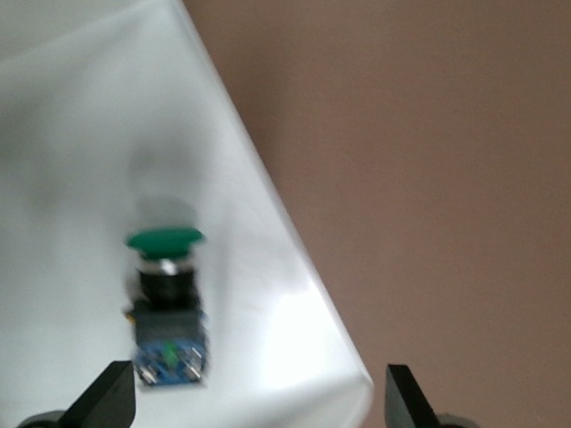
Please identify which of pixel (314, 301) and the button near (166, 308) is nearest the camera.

The button near (166, 308)

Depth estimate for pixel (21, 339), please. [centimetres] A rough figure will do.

26 cm

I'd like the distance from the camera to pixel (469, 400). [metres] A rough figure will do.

0.34 m

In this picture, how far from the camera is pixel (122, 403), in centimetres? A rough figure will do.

14 cm

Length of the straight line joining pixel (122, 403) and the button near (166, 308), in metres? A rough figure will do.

0.12 m

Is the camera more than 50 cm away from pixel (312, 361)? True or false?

False

